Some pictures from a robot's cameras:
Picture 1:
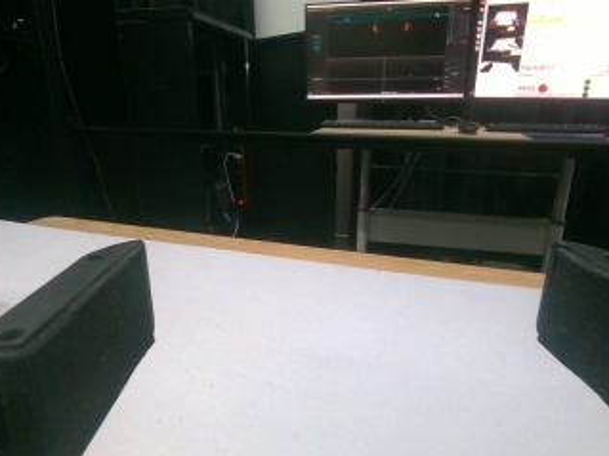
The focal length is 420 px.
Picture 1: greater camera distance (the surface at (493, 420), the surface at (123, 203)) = The surface at (123, 203).
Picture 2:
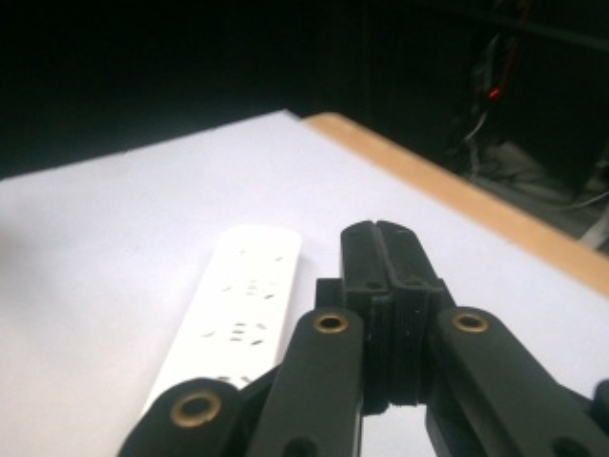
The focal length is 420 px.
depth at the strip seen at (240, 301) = 0.31 meters.
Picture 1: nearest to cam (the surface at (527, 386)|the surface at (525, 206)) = The surface at (527, 386).
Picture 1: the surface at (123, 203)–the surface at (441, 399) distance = 1.63 meters.
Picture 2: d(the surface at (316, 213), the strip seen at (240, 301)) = 0.17 meters.
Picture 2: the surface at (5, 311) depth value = 0.33 meters.
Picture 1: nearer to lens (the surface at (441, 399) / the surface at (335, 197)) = The surface at (441, 399).
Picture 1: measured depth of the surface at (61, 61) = 1.35 meters.
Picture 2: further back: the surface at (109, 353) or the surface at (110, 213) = The surface at (110, 213).
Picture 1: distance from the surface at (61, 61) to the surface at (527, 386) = 1.58 meters.
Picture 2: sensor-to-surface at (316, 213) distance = 0.46 meters.
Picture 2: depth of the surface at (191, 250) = 0.40 meters.
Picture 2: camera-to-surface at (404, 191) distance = 0.51 meters.
